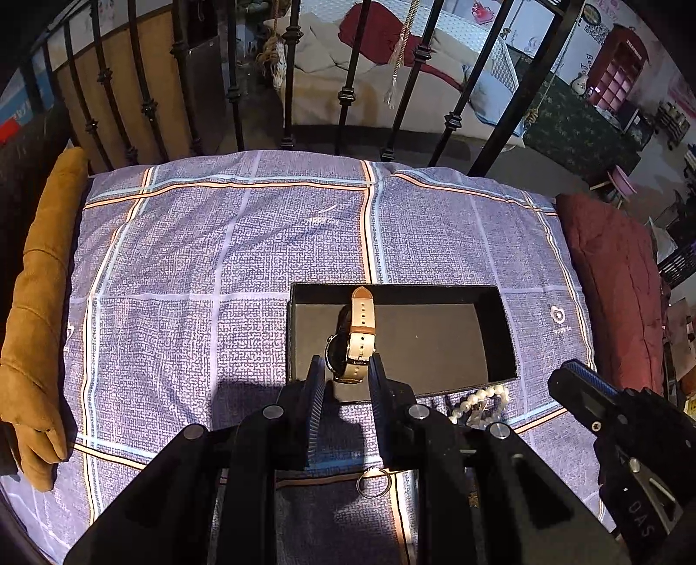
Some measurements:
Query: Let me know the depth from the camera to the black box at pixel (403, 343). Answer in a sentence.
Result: The black box at pixel (403, 343) sits 24.1 cm from the camera.
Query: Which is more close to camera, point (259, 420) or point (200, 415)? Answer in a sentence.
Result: Of point (259, 420) and point (200, 415), the lower depth value goes to point (259, 420).
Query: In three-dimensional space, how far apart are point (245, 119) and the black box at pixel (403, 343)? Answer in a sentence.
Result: Measured point to point, point (245, 119) and the black box at pixel (403, 343) are 144.2 cm apart.
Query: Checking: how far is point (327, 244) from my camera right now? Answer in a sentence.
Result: The depth of point (327, 244) is 27.2 cm.
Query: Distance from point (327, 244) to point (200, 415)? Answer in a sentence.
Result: Measured point to point, point (200, 415) and point (327, 244) are 20.5 cm apart.
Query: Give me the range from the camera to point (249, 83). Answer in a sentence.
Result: Along the camera's viewing axis, point (249, 83) is 118.5 cm out.
